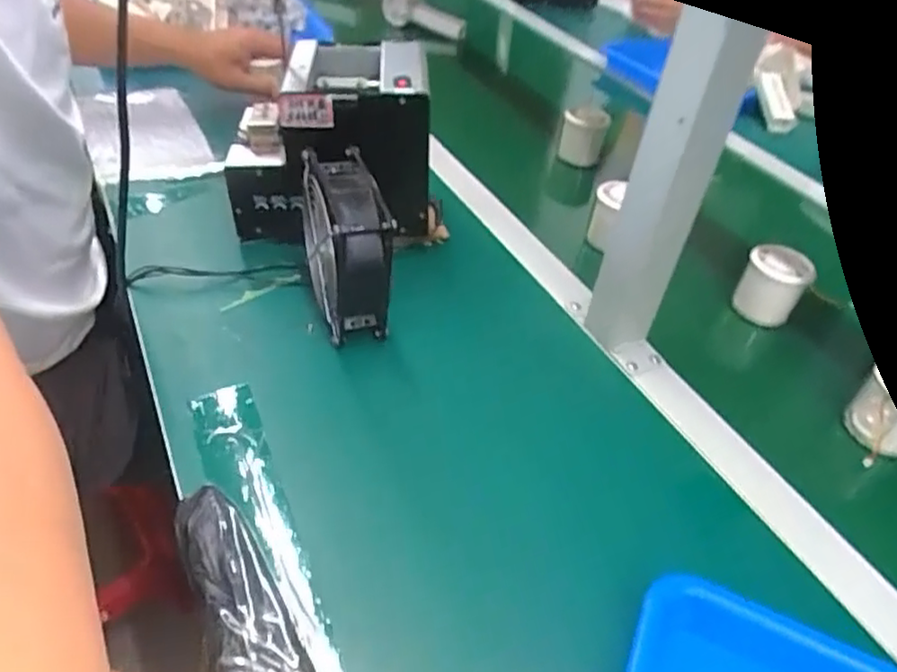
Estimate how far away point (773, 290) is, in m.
0.606
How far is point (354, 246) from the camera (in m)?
0.506
